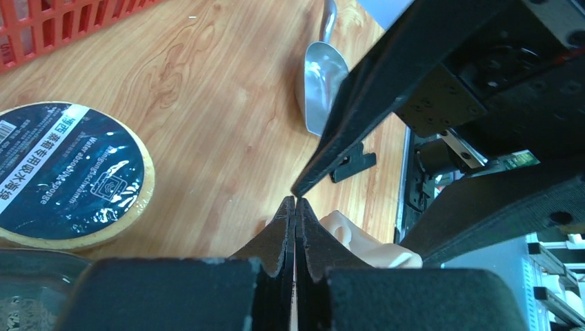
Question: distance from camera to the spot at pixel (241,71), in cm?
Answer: Approximately 35.9 centimetres

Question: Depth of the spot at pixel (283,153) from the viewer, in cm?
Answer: Approximately 36.5 centimetres

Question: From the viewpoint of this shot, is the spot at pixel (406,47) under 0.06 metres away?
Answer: Nope

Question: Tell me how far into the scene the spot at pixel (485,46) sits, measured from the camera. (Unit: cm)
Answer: Approximately 11.9 centimetres

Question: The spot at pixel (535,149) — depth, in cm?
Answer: Approximately 13.1 centimetres

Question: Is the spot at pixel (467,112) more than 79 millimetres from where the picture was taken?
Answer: Yep

